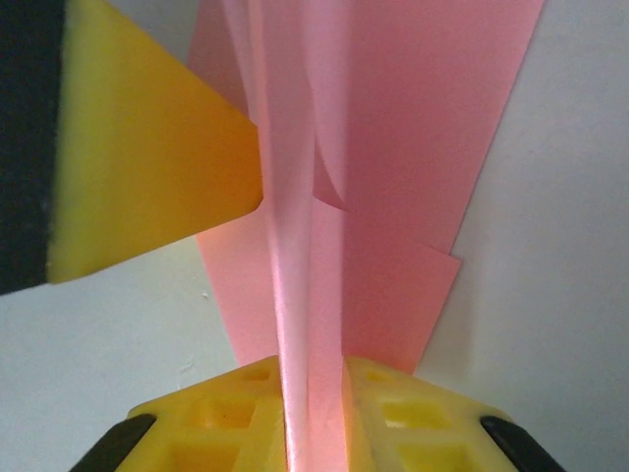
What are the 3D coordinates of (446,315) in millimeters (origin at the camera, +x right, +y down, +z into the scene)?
(30, 18, 86)

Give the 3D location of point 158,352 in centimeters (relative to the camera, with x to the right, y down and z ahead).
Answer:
(-5.5, 4.2, 13.7)

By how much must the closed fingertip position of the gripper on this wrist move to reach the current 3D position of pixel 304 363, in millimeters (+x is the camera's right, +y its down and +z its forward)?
(-4, 0, 7)

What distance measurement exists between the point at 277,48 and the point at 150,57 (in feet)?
0.172

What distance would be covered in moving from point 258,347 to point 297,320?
0.76 inches

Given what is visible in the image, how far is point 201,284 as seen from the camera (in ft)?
0.408

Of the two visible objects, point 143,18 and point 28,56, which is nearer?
point 28,56

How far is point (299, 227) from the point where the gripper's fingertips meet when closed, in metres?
0.036

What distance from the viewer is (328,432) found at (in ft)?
0.327

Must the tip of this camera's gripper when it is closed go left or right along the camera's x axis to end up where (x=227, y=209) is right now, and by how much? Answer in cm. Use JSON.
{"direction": "left", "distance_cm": 1.8}

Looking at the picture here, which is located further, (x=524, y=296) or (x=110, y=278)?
(x=110, y=278)

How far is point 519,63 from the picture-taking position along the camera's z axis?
77 millimetres

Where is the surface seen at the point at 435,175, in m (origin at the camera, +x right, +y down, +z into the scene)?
(0.027, -0.013, 0.084)

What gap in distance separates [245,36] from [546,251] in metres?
0.094

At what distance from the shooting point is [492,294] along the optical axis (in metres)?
0.081

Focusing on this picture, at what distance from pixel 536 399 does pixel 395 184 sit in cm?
5.3

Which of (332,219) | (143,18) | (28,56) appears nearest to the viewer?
(28,56)

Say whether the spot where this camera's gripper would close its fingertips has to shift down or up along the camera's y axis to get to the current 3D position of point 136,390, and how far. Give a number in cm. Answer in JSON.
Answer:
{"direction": "down", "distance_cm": 2.5}

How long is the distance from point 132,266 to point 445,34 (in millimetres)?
126

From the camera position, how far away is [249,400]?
7.0 cm

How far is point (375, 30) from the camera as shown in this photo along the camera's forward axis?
0.282 ft

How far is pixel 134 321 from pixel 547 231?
5.36 inches

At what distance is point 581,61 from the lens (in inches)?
2.81

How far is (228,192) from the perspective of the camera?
0.073m

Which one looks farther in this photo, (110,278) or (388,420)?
(110,278)

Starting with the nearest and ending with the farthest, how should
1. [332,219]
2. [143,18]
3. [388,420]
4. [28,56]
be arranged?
[28,56], [388,420], [332,219], [143,18]

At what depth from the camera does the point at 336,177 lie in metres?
0.093
